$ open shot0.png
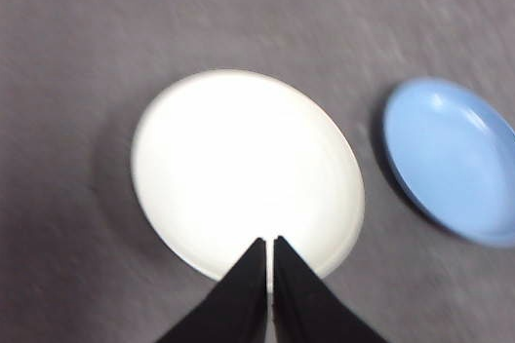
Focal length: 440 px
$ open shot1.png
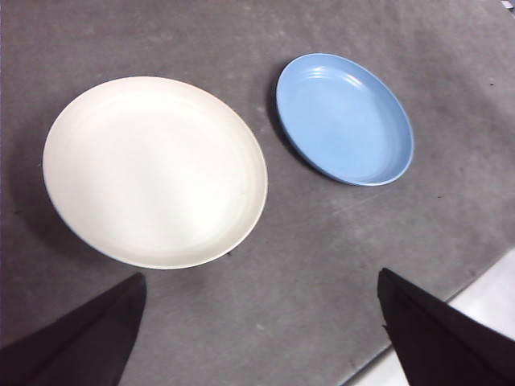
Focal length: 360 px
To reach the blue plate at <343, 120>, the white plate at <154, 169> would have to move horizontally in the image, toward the right.
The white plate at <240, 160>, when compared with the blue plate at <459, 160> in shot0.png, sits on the left.
